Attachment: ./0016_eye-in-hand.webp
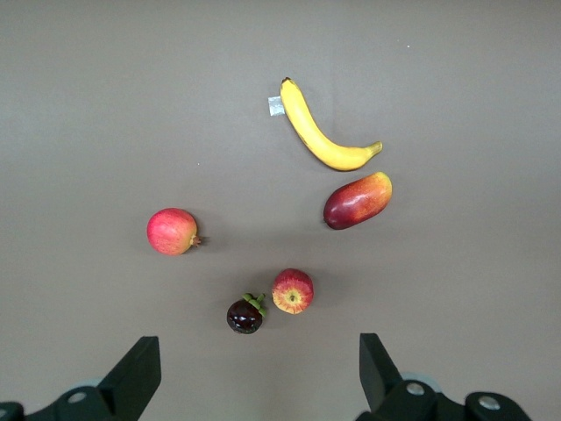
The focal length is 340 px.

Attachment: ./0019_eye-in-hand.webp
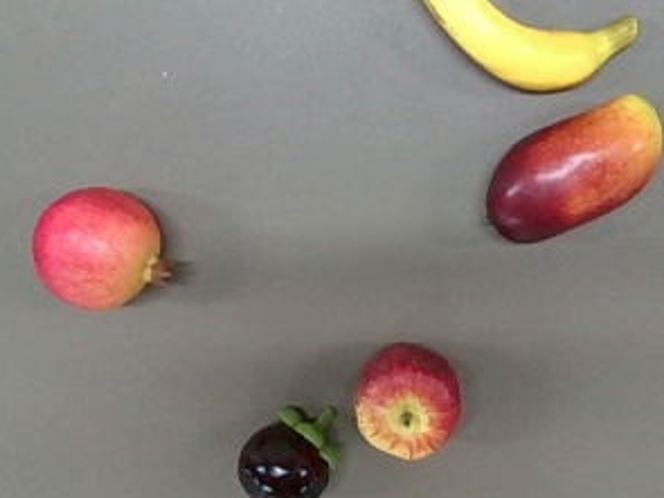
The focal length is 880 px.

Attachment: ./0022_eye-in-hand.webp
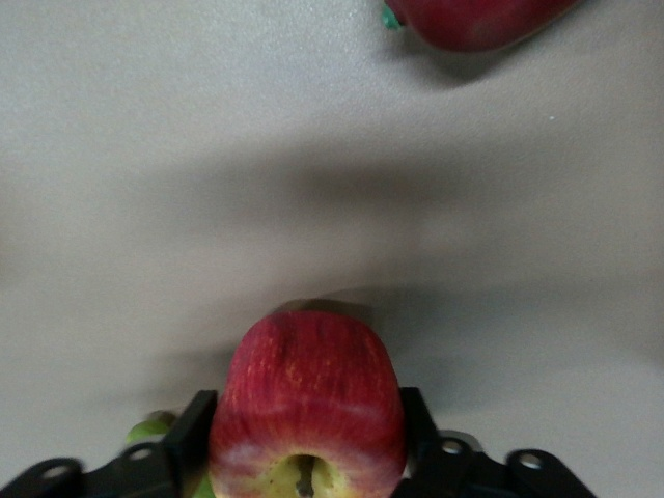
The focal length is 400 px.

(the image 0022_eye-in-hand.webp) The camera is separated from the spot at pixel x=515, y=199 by 0.145 metres.
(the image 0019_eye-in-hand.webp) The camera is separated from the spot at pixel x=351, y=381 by 0.610 metres.
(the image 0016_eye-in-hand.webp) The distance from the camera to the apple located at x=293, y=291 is 0.546 metres.
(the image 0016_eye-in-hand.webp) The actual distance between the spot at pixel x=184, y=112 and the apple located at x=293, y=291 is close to 0.343 metres.
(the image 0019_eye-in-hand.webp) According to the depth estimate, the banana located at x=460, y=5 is 0.513 metres from the camera.
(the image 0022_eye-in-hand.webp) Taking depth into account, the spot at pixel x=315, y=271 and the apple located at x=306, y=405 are 0.056 metres apart.
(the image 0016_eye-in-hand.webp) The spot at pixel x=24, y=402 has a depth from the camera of 0.664 metres.
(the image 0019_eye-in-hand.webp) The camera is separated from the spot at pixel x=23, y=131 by 0.592 metres.
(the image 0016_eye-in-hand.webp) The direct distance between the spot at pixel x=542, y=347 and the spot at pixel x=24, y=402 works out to 0.985 metres.
